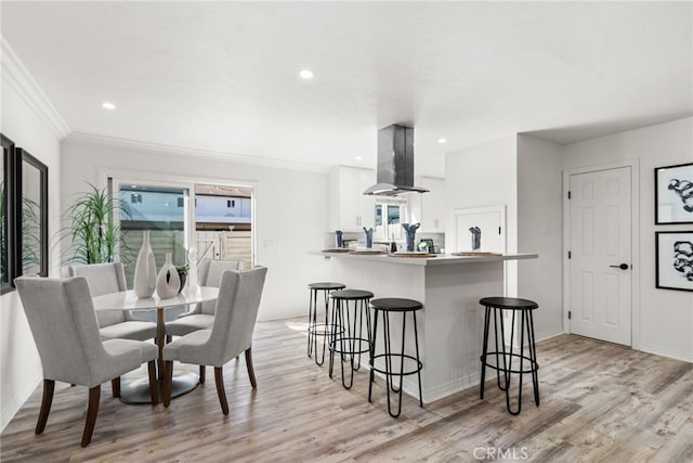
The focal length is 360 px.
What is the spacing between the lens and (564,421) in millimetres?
2352

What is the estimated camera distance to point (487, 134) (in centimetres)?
405

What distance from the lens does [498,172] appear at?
420 centimetres

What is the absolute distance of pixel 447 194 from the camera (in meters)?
4.86

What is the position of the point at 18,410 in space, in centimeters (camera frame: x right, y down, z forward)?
(-230, 125, 251)

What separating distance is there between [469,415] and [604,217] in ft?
9.93

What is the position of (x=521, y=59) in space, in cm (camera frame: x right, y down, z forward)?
(114, -112, 233)

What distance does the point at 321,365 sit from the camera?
11.2 ft

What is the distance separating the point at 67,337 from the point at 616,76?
4011 millimetres

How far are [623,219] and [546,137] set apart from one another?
4.01ft

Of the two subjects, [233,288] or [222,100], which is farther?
[222,100]

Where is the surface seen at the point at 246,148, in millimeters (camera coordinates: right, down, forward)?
(-1300, -1082, 4641)

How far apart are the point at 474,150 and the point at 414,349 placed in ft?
9.19

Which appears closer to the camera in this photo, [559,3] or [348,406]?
[559,3]

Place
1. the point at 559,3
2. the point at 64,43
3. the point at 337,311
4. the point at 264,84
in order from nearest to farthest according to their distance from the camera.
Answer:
1. the point at 559,3
2. the point at 64,43
3. the point at 264,84
4. the point at 337,311

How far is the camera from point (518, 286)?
158 inches

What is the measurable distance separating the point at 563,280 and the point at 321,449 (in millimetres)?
3764

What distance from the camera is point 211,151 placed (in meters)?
4.76

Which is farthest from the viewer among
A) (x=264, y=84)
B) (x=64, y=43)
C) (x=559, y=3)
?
(x=264, y=84)

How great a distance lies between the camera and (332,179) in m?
5.84

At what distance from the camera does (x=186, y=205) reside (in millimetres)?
4797

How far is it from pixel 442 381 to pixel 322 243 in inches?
137

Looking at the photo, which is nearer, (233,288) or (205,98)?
(233,288)
